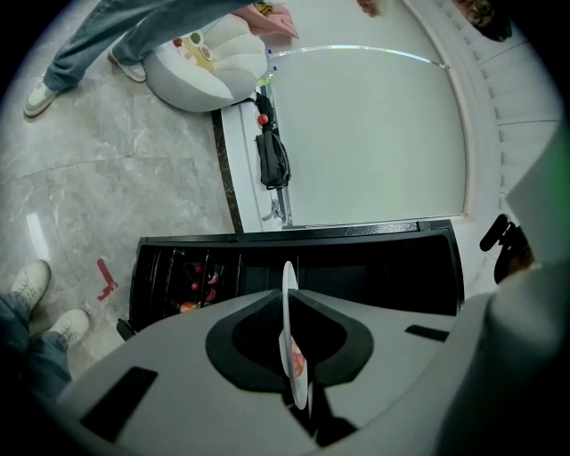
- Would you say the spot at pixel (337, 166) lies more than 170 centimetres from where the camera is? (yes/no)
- no
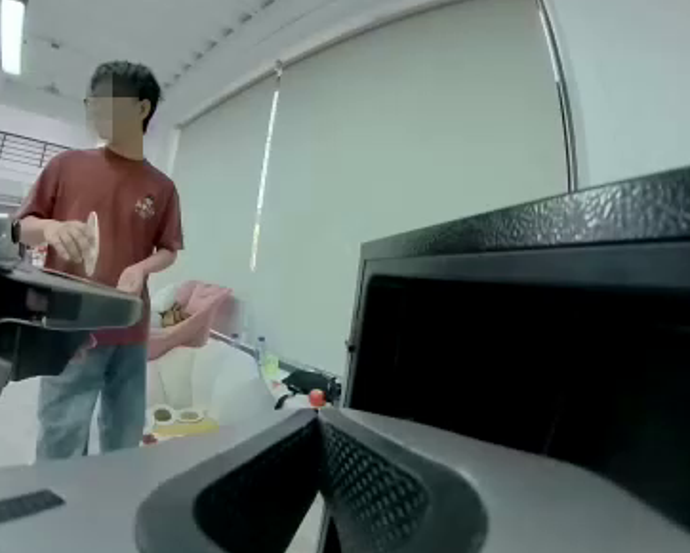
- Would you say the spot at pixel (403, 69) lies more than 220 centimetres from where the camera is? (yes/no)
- no
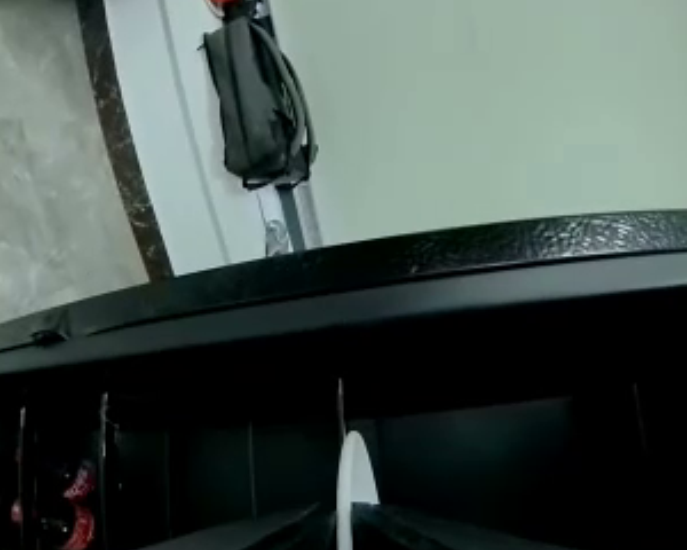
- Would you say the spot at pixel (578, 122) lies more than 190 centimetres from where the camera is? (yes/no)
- no
